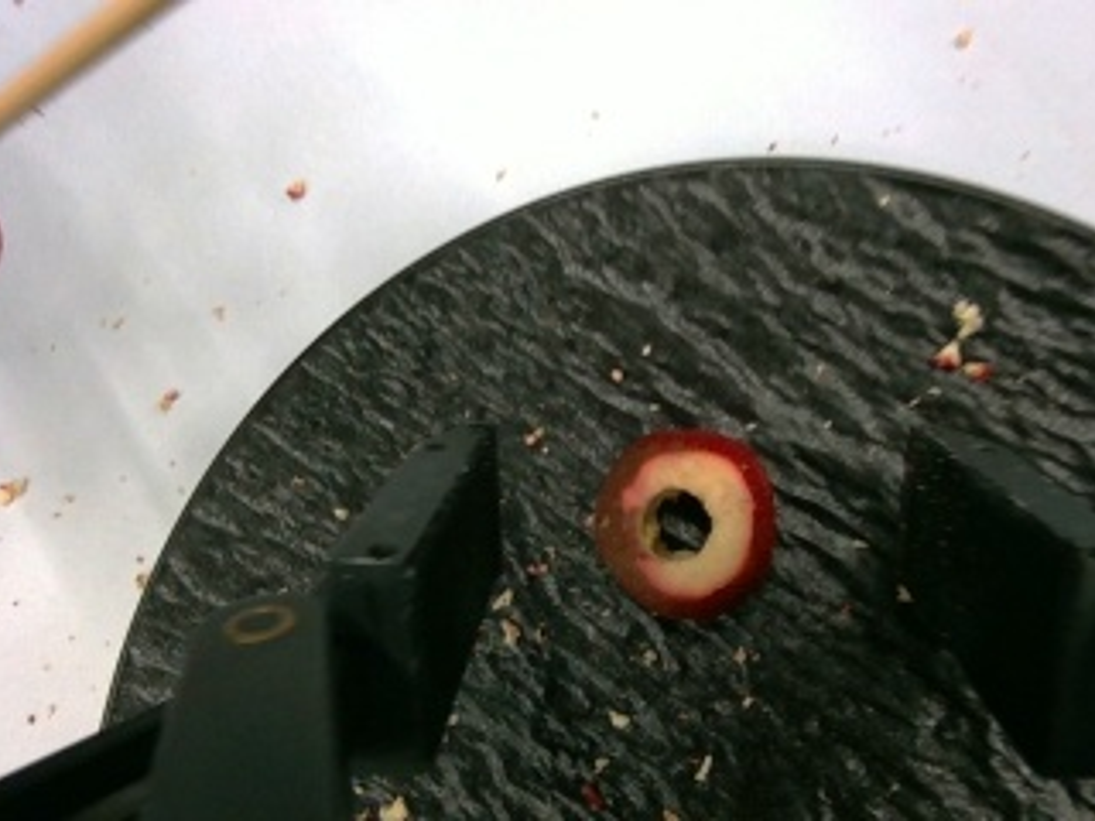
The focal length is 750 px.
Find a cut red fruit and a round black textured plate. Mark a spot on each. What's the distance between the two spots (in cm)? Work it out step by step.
Cut red fruit: at (682, 525), depth ≈ 11.3 cm
Round black textured plate: at (723, 295), depth ≈ 12.6 cm
Gap across the image ≈ 3.8 cm
Depth gap = 12.6 − 11.3 = 1.3 cm
Distance = √(gap across the image² + depth gap²) = √(3.8² + 1.3²) = 4.0 cm
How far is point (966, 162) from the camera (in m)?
0.141
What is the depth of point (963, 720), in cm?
11.4
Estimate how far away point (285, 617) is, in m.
0.063
